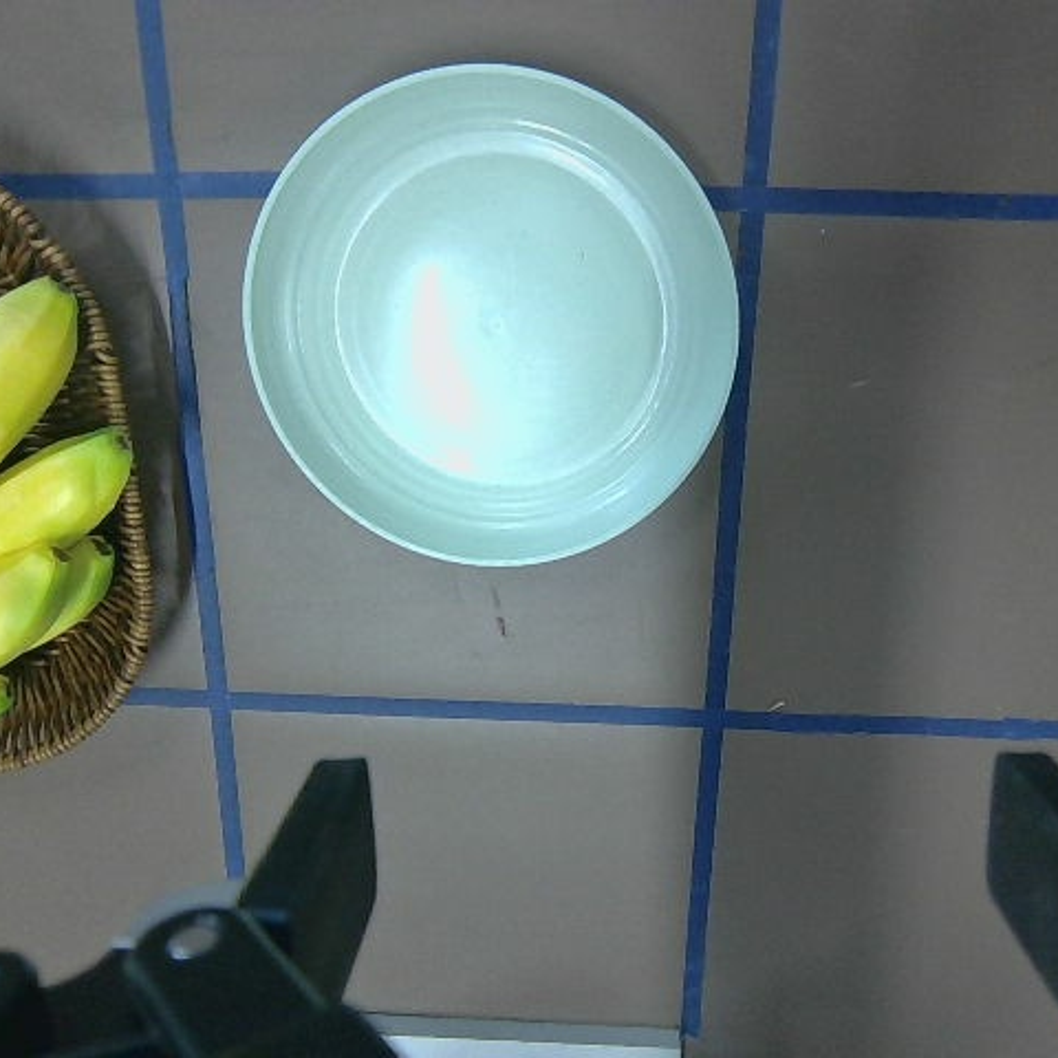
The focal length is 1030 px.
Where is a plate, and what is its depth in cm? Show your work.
Position in the image: (488, 307)
Opposite edges: (490, 65), (490, 565)
Span in the image = 565 - 65 = 500 px
True span ≈ 19.6 cm
Distance from the camera = focal length * true span / span in the image = 1030 * 19.6 / 500 = 40.4 cm
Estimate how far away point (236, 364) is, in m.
0.44
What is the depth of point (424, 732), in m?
0.50
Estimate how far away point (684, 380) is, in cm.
42.2
